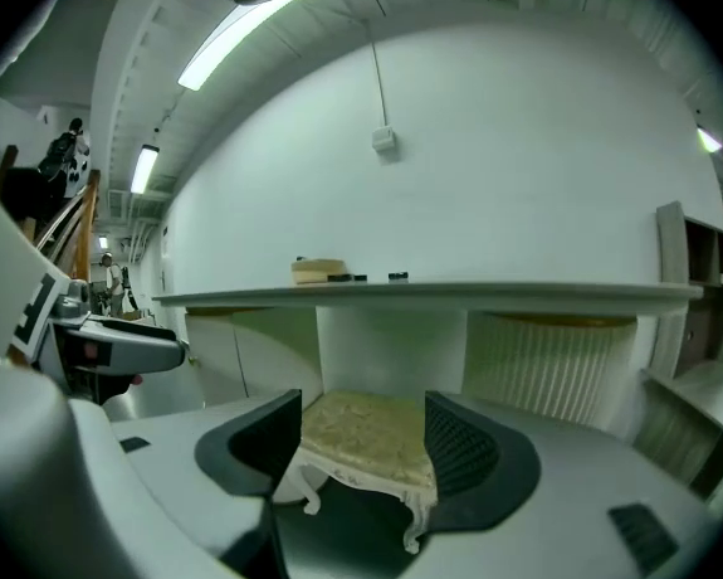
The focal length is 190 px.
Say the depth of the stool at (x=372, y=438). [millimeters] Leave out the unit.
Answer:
346
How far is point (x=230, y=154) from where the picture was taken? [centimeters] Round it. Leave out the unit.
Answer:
127
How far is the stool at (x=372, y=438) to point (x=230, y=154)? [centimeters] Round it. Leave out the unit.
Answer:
212
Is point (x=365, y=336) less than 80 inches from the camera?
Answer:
Yes
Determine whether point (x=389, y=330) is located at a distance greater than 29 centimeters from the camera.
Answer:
Yes
